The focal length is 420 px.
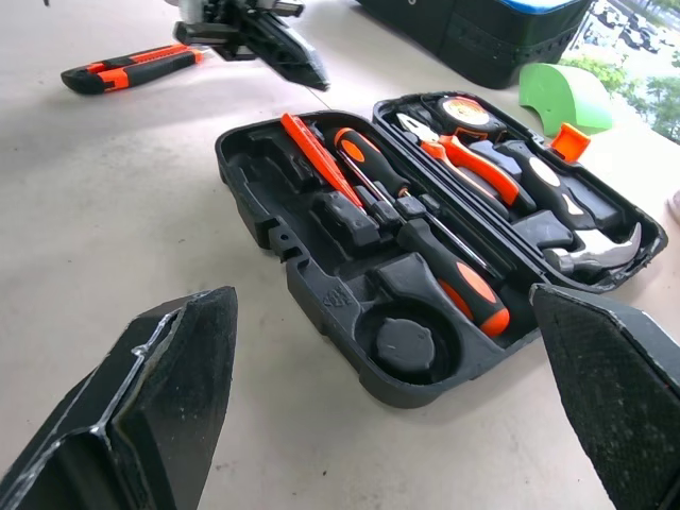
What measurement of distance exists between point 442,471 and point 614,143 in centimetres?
40.2

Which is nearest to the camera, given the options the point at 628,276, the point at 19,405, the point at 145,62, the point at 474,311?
the point at 19,405

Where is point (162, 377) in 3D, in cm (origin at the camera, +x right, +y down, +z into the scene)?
(-2.6, 1.8, 6.3)

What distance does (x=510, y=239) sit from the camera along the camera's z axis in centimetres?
28.4

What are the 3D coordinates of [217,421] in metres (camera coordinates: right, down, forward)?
(-0.024, 0.033, 0.085)

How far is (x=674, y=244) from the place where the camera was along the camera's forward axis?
0.33 meters

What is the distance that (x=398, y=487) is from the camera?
0.629 feet

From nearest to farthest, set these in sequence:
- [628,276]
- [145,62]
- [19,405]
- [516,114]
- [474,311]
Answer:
[19,405] → [474,311] → [628,276] → [145,62] → [516,114]

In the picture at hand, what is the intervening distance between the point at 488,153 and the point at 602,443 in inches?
12.79

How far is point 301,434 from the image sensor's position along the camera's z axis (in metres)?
0.20

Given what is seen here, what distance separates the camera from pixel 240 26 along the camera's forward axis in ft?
1.10

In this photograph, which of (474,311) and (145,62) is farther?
(145,62)

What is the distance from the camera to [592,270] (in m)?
0.29

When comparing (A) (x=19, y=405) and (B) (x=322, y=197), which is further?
(B) (x=322, y=197)

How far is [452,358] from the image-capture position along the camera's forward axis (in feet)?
0.74

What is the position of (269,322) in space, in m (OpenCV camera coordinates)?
(-0.036, 0.037, 0.239)

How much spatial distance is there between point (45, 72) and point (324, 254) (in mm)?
328

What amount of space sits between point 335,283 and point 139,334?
0.571 feet

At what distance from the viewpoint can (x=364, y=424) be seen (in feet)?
0.68

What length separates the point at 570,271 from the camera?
28.5 centimetres

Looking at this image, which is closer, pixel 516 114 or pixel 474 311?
pixel 474 311

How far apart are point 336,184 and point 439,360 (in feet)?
0.47

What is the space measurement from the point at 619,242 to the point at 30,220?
16.68 inches
